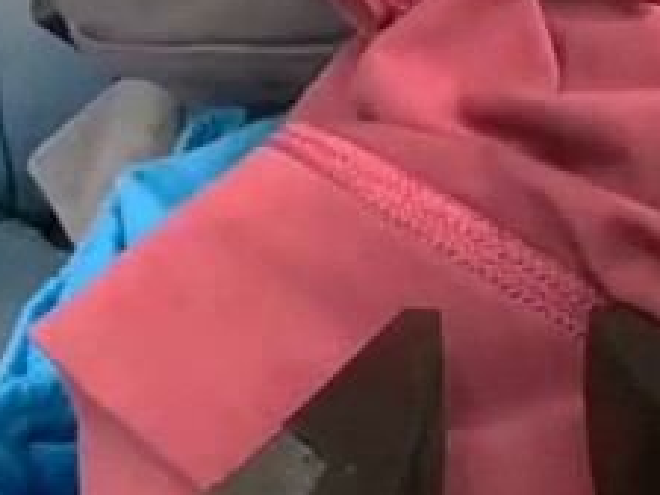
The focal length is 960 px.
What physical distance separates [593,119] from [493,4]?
27 millimetres

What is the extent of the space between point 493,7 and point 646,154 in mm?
34

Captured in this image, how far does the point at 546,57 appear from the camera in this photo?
0.130 meters

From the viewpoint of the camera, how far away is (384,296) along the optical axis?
120 millimetres

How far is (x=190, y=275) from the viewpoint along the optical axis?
0.131 meters

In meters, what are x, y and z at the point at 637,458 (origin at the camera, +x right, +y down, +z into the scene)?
(0.027, 0.019, 0.084)

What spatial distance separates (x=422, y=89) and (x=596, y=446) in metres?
0.055

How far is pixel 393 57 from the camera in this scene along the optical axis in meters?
0.133

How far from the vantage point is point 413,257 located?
4.69 inches

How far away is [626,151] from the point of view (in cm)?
11.5

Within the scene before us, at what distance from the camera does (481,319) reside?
115 mm

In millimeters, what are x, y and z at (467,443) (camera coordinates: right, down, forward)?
(16, 23, 111)

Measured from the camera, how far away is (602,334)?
0.314ft

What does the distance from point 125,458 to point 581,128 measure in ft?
0.241

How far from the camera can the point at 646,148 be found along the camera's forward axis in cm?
11.4

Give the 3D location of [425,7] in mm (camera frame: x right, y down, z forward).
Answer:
(14, -35, 135)

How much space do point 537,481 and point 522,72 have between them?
2.17 inches
